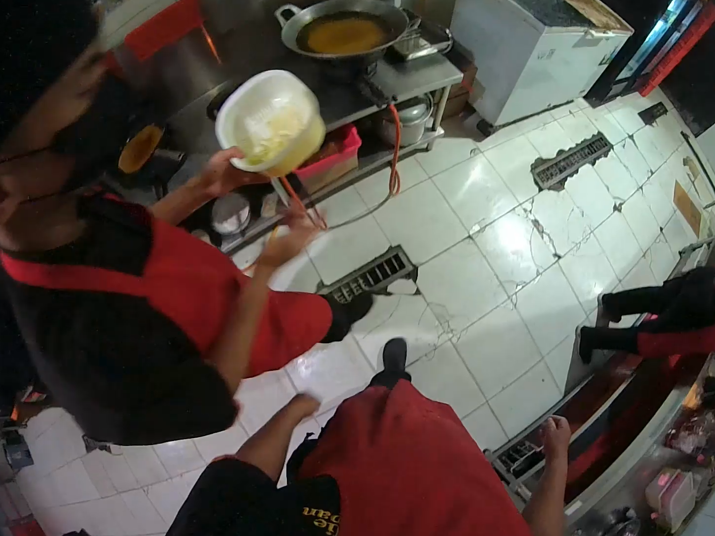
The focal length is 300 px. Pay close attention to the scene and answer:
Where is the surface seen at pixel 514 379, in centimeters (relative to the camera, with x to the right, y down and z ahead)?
(82.6, 59.9, 138.4)

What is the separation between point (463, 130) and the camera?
67.22 inches

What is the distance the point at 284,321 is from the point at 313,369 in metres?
0.847

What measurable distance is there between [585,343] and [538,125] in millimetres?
1533

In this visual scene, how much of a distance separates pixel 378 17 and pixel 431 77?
1.292 feet

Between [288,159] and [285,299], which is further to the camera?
[285,299]

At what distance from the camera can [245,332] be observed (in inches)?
19.46

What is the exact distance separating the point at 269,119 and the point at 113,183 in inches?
35.44

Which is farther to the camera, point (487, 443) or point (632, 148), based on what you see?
point (632, 148)

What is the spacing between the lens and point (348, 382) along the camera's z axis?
1.406 meters

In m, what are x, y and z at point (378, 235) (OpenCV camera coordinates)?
(0.112, -0.171, 1.593)

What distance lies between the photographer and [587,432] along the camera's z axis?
87.1 cm

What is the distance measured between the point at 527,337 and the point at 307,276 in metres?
1.243

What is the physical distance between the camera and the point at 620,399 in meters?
0.941

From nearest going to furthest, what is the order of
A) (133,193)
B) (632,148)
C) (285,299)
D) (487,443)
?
(285,299) → (133,193) → (487,443) → (632,148)

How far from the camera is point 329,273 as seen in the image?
5.229 ft

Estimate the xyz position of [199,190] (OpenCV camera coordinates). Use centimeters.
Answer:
(-30.6, -14.7, 51.6)

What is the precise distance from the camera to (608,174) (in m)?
1.650

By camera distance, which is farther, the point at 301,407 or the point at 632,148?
the point at 632,148

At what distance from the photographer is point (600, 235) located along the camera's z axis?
153.6 centimetres

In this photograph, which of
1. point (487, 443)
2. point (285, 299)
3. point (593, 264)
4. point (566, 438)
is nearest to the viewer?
point (566, 438)

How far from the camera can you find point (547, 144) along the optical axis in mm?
1707

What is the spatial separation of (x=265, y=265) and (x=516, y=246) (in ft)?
4.905
